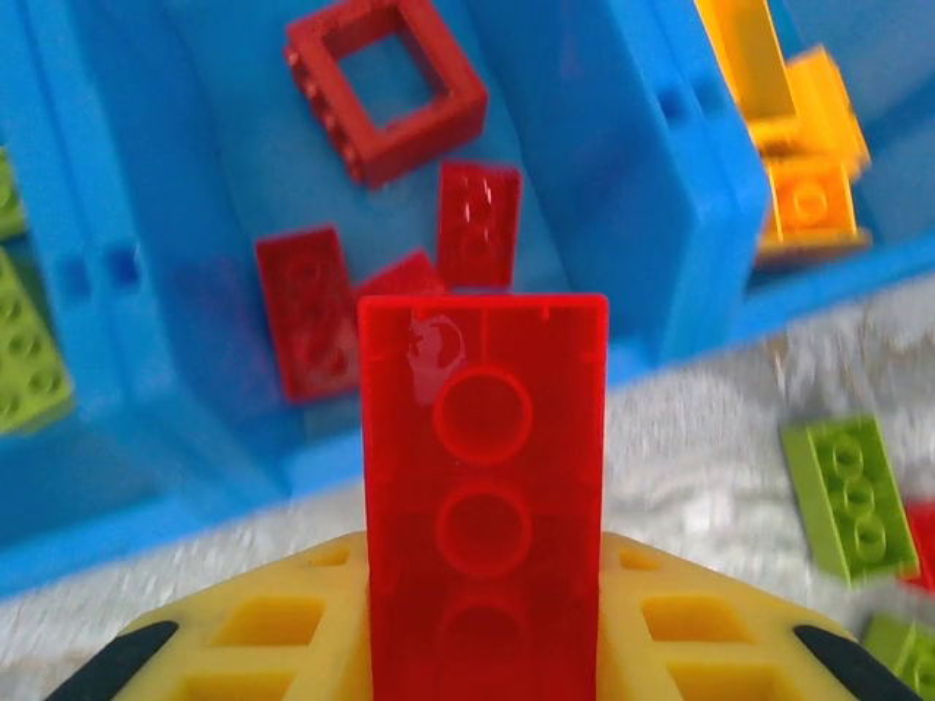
1. If the picture were rotated 90 degrees to the right, would the red lego at (x=485, y=386) sit below or above the green brick at (x=852, y=510)?
above
2. In 'from the camera, the green brick at (x=852, y=510) is on the ___ of the red lego at (x=485, y=386)', which option is incorrect, right or left?
left
3. Taking x to grow rightward, would the offset dx = x_centre - x_object for the blue bin at (x=167, y=145) be negative or positive?
positive
